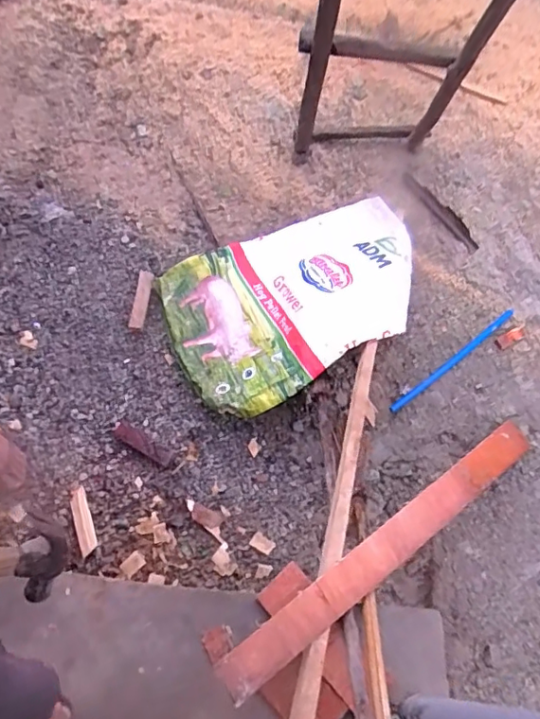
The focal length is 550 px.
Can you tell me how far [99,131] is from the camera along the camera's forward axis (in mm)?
2118

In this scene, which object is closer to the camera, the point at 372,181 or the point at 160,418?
the point at 160,418

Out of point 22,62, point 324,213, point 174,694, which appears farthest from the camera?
point 22,62

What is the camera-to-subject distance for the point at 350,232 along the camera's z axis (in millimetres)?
1901

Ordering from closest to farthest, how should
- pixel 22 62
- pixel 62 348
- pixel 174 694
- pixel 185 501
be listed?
pixel 174 694 < pixel 185 501 < pixel 62 348 < pixel 22 62

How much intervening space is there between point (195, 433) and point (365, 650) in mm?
848

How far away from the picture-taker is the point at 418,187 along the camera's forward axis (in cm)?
209.1

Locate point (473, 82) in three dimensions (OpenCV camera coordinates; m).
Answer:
(0.858, -1.170, 2.307)

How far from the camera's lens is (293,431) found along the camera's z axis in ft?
5.725

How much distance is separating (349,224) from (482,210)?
532 mm

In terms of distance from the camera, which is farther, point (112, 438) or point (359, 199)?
point (359, 199)

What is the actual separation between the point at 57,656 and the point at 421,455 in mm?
1132

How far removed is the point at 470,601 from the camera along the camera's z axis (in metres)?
1.544

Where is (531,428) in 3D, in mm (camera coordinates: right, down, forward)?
(821, 216, 1719)

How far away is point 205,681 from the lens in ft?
3.497

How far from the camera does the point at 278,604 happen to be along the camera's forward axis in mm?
1100

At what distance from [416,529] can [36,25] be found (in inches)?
97.55

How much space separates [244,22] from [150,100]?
1.698ft

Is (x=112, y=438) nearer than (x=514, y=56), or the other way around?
(x=112, y=438)

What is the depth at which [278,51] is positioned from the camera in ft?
7.550

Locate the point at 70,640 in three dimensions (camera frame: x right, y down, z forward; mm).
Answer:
(-400, 563, 1096)

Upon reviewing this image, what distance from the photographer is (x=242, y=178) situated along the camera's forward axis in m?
2.082

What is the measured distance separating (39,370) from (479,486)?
1358 millimetres
